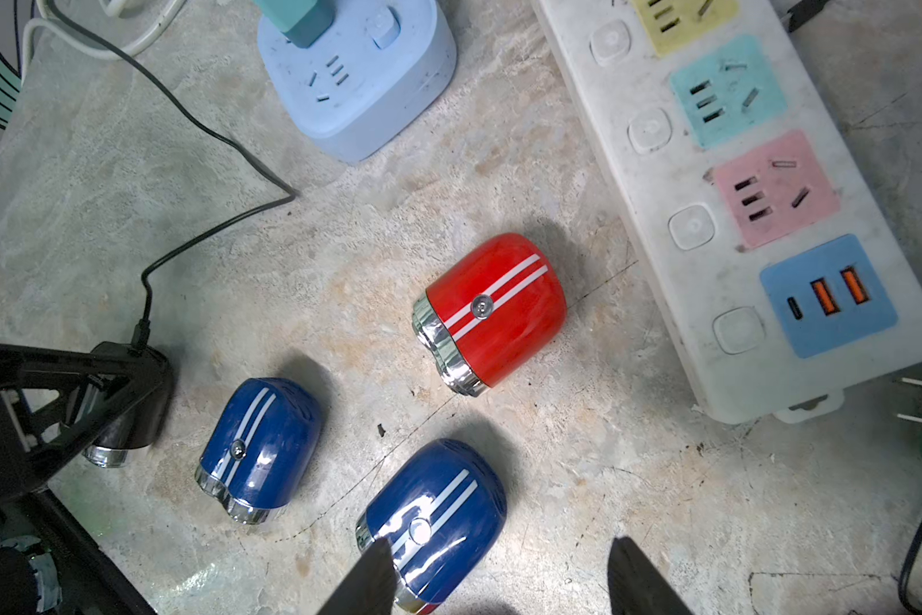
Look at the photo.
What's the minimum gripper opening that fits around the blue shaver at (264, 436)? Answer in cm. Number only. 5.4
